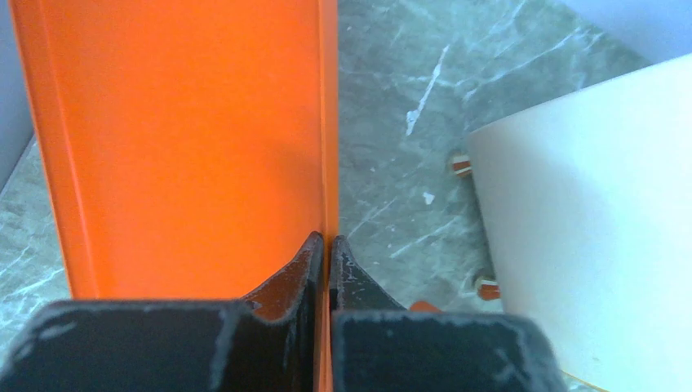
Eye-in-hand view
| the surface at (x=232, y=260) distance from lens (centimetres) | 18.6 |
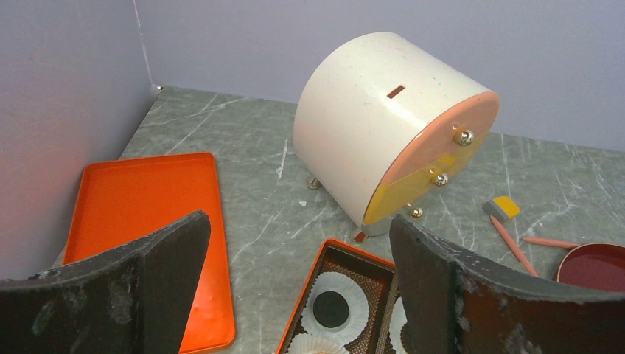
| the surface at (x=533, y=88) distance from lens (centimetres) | 66.0 |
